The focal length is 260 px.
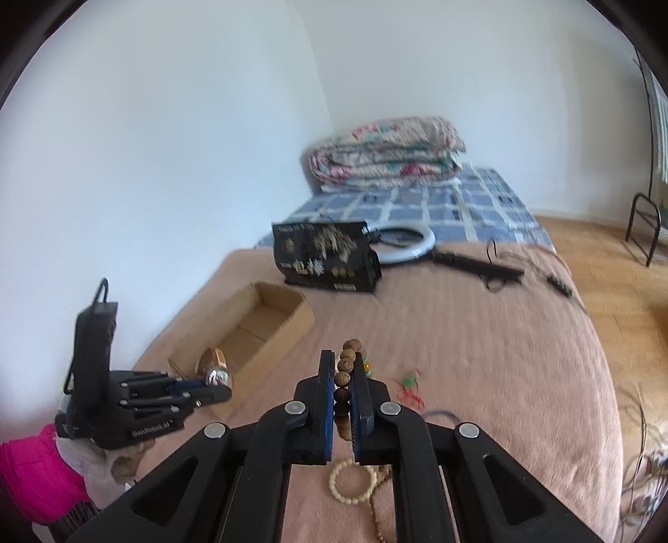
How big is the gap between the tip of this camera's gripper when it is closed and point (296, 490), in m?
0.24

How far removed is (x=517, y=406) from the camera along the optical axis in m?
0.25

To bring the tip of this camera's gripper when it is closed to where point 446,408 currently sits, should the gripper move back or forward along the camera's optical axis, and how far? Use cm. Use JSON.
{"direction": "forward", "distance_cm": 16.0}

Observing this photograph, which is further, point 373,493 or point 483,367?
point 483,367

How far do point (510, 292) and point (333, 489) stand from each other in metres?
0.46

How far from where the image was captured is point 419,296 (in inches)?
18.93

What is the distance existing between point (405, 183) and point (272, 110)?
2.305ft

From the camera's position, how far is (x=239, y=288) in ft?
2.16

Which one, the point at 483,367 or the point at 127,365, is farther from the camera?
the point at 127,365

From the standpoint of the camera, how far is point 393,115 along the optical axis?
1.29 metres

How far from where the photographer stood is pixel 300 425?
7.1 cm

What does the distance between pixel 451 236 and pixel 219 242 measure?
2.338 ft

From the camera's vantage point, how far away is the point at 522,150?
110.2cm

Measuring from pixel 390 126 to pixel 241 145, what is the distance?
25.71 inches

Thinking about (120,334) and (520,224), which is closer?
(120,334)

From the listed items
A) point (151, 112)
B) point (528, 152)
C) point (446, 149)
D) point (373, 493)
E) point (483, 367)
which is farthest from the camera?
point (528, 152)

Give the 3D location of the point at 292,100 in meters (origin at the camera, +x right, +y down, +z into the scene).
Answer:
(-0.208, -0.957, 1.041)

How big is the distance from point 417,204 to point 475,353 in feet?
2.37

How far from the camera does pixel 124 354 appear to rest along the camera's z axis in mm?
478

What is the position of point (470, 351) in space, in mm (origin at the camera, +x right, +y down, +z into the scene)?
(210, 97, 349)

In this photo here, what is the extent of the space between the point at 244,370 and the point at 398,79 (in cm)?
165.0

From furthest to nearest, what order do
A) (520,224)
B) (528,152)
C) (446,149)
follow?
(528,152) → (446,149) → (520,224)

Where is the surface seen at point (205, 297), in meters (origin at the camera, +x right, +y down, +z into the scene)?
(-0.364, 0.025, 0.666)

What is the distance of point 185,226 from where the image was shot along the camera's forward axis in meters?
0.65

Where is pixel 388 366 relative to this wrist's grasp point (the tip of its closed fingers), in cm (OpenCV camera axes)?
(8.2, 8.1, 24.3)

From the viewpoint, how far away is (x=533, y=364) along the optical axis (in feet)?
0.95

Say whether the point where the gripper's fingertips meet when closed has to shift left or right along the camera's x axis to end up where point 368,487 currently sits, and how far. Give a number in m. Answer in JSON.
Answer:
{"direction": "right", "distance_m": 0.039}
